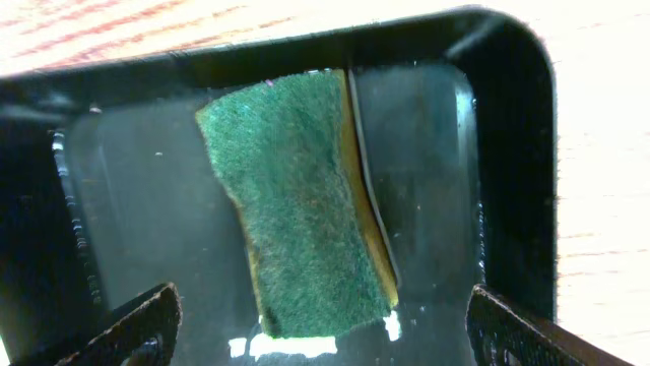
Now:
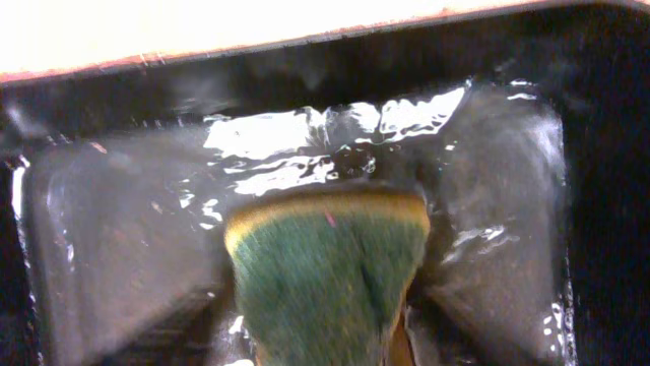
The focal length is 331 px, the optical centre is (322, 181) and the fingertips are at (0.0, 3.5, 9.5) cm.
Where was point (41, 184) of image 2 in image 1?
[78, 139]
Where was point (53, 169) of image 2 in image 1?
[86, 129]
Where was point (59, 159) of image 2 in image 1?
[90, 123]
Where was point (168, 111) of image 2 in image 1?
[165, 88]
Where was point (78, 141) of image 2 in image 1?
[104, 111]
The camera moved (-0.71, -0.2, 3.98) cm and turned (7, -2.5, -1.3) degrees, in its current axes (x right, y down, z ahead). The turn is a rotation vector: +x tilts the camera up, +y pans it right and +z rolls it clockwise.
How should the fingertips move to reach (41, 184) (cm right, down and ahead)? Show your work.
Same point in image 1: (78, 139)
Lens distortion: small
With the camera's turn undone = (78, 139) rotated by (-7, 2.5, 1.3) degrees = (102, 175)
Disparity in x = 102 - 41 = 61 px
Pixels from centre = 102 - 322 = -220 px
Depth = (focal length * move right - pixels from centre * move ahead) / disparity = (331 * (-0.71) - (-220) * 3.98) / 61 = (-235.01 - (-875.6)) / 61 = 640.59 / 61 = 10.5 cm
Right of the camera = (x - centre x) * depth / focal length = (41 - 322) * 10.5 / 331 = -8.9 cm
Down from the camera = (y - centre y) * depth / focal length = (184 - 181) * 10.5 / 331 = 0.1 cm
From the fingertips = (right, down, depth) - fingertips = (-8.9, 0.1, 10.5) - (0.0, 3.5, 9.5) = (-8.9, -3.4, 1.0) cm
Between the fingers? no
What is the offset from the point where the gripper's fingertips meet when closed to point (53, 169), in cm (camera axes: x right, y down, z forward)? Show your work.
Same point in image 1: (86, 129)
Lens distortion: small
With the camera's turn undone = (86, 129) rotated by (-7, 2.5, 1.3) degrees = (111, 166)
Disparity in x = 111 - 53 = 58 px
Pixels from centre = 111 - 322 = -211 px
Depth = (focal length * move right - pixels from centre * move ahead) / disparity = (331 * (-0.71) - (-211) * 3.98) / 58 = (-235.01 - (-839.78)) / 58 = 604.77 / 58 = 10.4 cm
Right of the camera = (x - centre x) * depth / focal length = (53 - 322) * 10.4 / 331 = -8.5 cm
Down from the camera = (y - centre y) * depth / focal length = (169 - 181) * 10.4 / 331 = -0.4 cm
From the fingertips = (right, down, depth) - fingertips = (-8.5, -0.4, 10.4) - (0.0, 3.5, 9.5) = (-8.5, -3.9, 0.9) cm
Between the fingers? no
